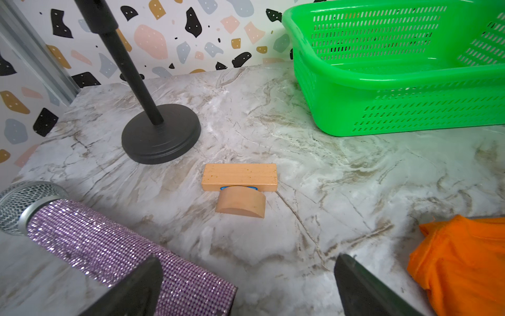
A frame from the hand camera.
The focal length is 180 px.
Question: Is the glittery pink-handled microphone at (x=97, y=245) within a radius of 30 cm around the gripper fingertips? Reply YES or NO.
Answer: YES

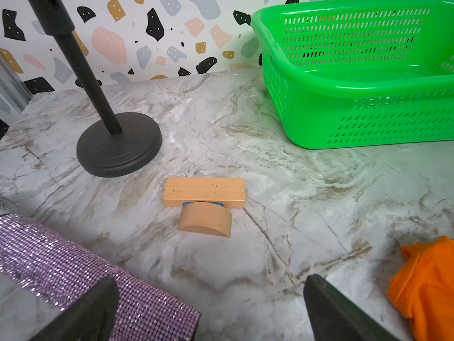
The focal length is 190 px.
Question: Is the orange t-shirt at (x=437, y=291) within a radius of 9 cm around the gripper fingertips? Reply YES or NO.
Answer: NO

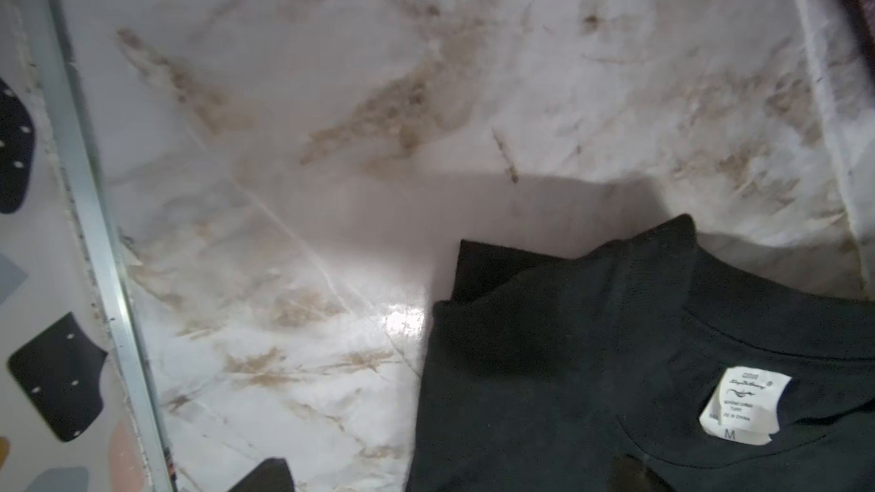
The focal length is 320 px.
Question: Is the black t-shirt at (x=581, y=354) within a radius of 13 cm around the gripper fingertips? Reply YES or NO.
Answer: YES

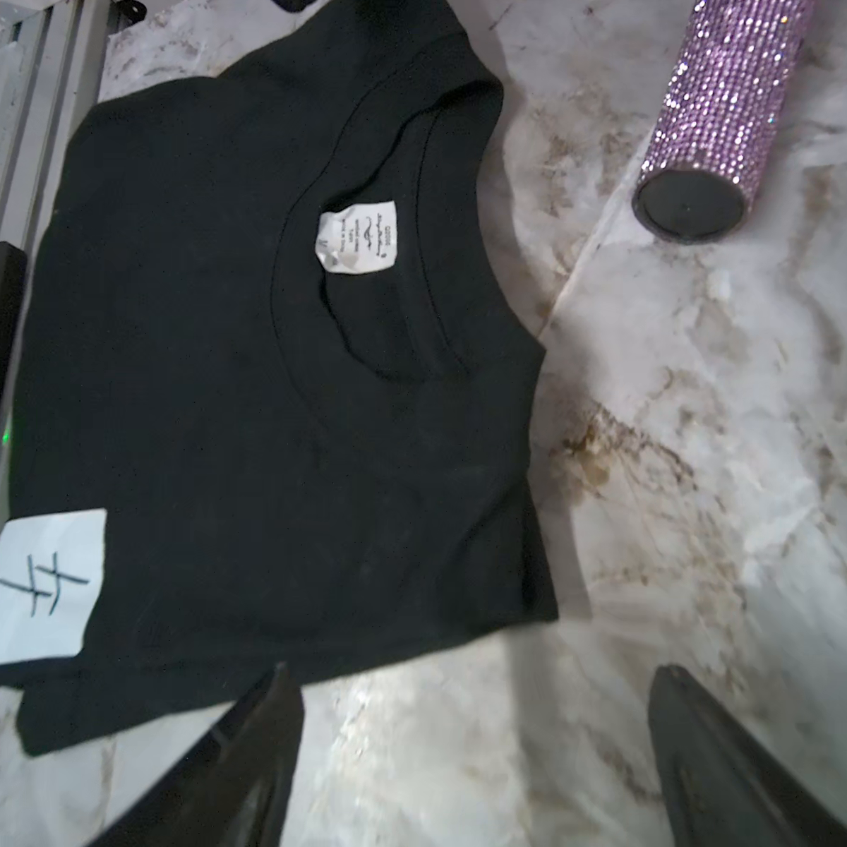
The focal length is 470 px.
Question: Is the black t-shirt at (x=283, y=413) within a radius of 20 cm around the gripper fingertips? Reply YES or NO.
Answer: YES

